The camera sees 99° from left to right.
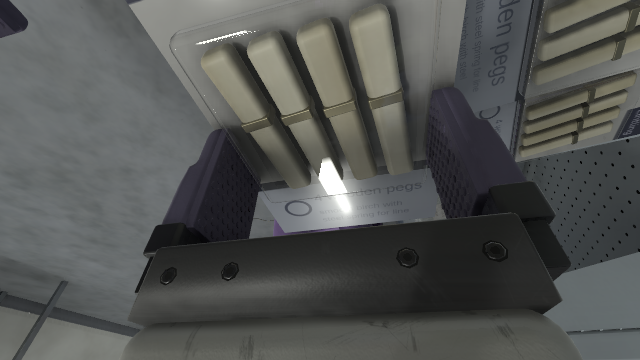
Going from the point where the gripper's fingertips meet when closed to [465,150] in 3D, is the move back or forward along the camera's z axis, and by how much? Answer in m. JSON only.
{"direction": "back", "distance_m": 0.045}

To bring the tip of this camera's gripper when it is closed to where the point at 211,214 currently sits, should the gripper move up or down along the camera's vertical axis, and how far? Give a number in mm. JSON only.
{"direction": "down", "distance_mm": 31}

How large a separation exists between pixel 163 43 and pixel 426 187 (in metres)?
0.144

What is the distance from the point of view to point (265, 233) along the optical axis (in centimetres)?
126.8

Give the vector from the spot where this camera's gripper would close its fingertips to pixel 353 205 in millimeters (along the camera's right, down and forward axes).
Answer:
(16, 35, 45)

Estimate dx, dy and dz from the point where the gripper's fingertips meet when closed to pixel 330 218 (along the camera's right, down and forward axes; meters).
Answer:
(0.001, 0.045, 0.057)

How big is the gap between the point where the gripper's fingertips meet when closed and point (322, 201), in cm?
5.3

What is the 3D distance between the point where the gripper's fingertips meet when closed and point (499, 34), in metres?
0.153

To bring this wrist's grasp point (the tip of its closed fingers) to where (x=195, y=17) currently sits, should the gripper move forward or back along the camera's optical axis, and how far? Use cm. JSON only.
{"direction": "back", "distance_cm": 3.8}

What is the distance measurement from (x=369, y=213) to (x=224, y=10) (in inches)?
5.39

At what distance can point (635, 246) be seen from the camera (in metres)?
0.396

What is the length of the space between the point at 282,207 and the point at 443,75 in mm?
118

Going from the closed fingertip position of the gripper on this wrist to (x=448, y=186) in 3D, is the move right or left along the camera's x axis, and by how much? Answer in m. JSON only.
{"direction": "right", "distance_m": 0.043}

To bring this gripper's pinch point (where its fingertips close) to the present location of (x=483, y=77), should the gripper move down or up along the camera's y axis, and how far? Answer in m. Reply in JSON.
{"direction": "up", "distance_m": 0.061}

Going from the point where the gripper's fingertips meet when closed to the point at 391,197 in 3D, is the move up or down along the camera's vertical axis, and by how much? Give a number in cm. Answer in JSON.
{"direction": "down", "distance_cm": 2.9}

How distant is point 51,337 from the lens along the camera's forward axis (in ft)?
7.294

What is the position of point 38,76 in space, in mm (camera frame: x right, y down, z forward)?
(-702, -258, 680)

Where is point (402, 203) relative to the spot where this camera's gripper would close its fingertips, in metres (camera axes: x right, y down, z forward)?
(0.046, 0.033, 0.042)

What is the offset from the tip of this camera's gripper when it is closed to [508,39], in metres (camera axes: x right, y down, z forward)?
(0.124, -0.079, 0.058)

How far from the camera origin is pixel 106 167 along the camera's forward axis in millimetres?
935
